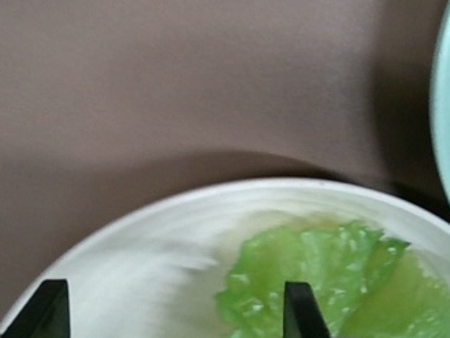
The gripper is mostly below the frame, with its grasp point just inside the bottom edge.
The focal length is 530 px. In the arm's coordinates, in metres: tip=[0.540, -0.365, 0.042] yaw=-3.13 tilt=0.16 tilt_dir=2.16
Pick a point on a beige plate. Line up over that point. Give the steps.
Beige plate: pixel (136, 268)
Where the gripper would land: (171, 267)
Gap right in the picture ≈ -0.013 m
Gap up in the picture ≈ 0.000 m
Picture right, in the arm's axes = (cos(yaw), sin(yaw)) = (cos(-3.13), sin(-3.13)) = (-1.000, -0.012)
Picture up, in the arm's axes = (-sin(yaw), cos(yaw)) = (0.012, -1.000)
Move = gap right × picture right + gap up × picture up = -0.013 × (-1.000, -0.012) + 0.000 × (0.012, -1.000) = (0.013, 0.000) m
Goal = tip + move = (0.540, -0.365) + (0.013, 0.000) = (0.553, -0.365) m
Distance to move = √(0.013² + 0.000²) = 0.013 m
Lined up to begin with (within 0.02 m)? 0.013 < 0.02, so yes
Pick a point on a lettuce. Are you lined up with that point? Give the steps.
Lettuce: pixel (360, 299)
Where the gripper would land: (171, 267)
Gap right in the picture ≈ 0.070 m
Gap up in the picture ≈ -0.013 m
Picture right, in the arm's axes = (cos(yaw), sin(yaw)) = (cos(-3.13), sin(-3.13)) = (-1.000, -0.012)
Picture up, in the arm's axes = (-sin(yaw), cos(yaw)) = (0.012, -1.000)
Move = gap right × picture right + gap up × picture up = 0.070 × (-1.000, -0.012) + (-0.013) × (0.012, -1.000) = (-0.070, 0.012) m
Goal = tip + move = (0.540, -0.365) + (-0.070, 0.012) = (0.470, -0.353) m
Distance to move = √((-0.070)² + 0.012²) = 0.071 m
Lined up (within 0.02 m)? 0.071 ≥ 0.02, so no
